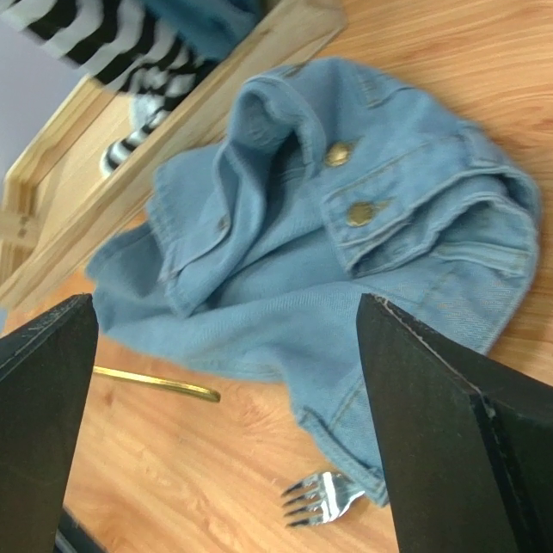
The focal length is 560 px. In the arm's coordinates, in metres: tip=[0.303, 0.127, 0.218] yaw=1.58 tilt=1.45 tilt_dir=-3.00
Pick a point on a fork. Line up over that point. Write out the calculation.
Fork: pixel (324, 498)
Where the gripper would land: (524, 417)
Offset right in the picture ≈ -0.121 m
Offset up in the picture ≈ -0.030 m
Picture right, in the arm's axes = (cos(yaw), sin(yaw)) = (cos(1.58), sin(1.58)) = (-0.009, 1.000)
Picture up, in the arm's axes = (-sin(yaw), cos(yaw)) = (-1.000, -0.009)
Move = offset right * picture right + offset up * picture up = -0.121 * (-0.009, 1.000) + (-0.030) * (-1.000, -0.009) = (0.031, -0.121) m
Goal = tip + move = (0.303, 0.127) + (0.031, -0.121) = (0.334, 0.006) m
Length of the move = sqrt(0.031^2 + (-0.121)^2) = 0.125 m
Lined up before the move (within 0.02 m)? 0.125 >= 0.02, so no
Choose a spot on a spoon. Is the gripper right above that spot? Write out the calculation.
Spoon: pixel (156, 381)
Where the gripper would land: (524, 417)
Offset right in the picture ≈ -0.302 m
Offset up in the picture ≈ 0.078 m
Picture right, in the arm's axes = (cos(yaw), sin(yaw)) = (cos(1.58), sin(1.58)) = (-0.009, 1.000)
Picture up, in the arm's axes = (-sin(yaw), cos(yaw)) = (-1.000, -0.009)
Move = offset right * picture right + offset up * picture up = -0.302 * (-0.009, 1.000) + 0.078 * (-1.000, -0.009) = (-0.075, -0.303) m
Goal = tip + move = (0.303, 0.127) + (-0.075, -0.303) = (0.228, -0.176) m
Length of the move = sqrt((-0.075)^2 + (-0.303)^2) = 0.312 m
Lined up (within 0.02 m)? 0.312 >= 0.02, so no
